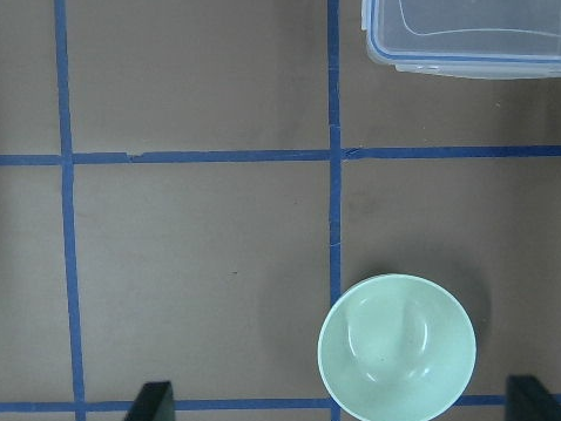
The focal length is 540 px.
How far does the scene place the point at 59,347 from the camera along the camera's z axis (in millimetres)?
524

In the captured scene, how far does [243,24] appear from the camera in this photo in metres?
0.479

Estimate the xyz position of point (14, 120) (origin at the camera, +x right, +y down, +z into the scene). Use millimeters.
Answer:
(-240, -82, 495)

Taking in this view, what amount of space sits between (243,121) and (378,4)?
154mm

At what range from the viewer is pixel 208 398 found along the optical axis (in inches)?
20.81

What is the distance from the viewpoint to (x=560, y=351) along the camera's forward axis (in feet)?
1.686

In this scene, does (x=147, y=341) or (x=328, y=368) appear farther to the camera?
(x=147, y=341)

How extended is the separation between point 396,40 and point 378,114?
66 mm

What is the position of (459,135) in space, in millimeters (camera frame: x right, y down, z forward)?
(163, -69, 487)

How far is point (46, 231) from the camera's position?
508 millimetres

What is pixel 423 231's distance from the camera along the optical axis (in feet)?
1.645

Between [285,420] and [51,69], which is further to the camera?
[285,420]

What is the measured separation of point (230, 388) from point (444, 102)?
13.19 inches

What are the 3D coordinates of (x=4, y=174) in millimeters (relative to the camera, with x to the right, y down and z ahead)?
(-251, -33, 502)

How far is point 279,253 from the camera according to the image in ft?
1.665

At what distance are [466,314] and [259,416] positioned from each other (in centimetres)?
22.0

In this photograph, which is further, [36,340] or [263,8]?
[36,340]

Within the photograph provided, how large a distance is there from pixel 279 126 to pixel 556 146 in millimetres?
255

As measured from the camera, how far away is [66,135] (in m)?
0.496

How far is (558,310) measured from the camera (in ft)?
1.668

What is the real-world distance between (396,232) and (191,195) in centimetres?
19.2
